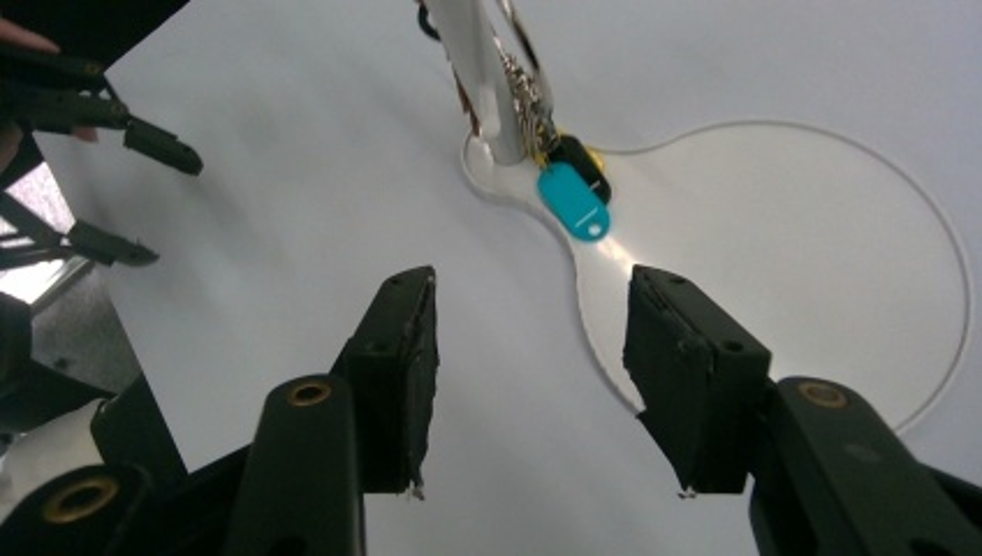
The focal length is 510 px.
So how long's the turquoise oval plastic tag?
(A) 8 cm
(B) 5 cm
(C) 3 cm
(B) 5 cm
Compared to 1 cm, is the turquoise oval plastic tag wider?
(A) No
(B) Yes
(B) Yes
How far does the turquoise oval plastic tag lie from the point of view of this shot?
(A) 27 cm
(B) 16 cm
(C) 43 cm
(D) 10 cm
(A) 27 cm
